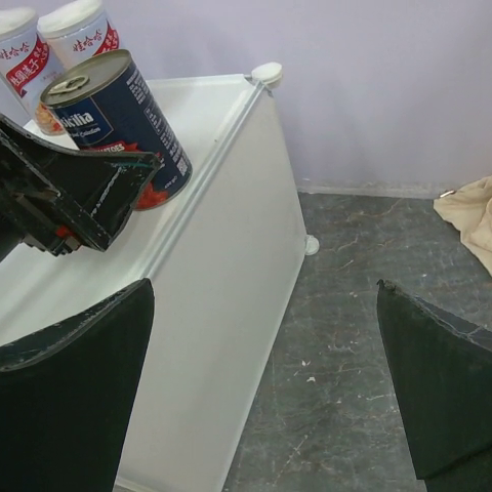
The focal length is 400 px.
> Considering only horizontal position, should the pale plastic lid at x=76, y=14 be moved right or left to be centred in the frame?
right
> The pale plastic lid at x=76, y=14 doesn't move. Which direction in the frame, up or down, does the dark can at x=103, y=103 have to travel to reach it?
up
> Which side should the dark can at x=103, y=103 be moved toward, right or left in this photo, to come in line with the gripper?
right
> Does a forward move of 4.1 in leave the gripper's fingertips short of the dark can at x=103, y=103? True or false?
True.
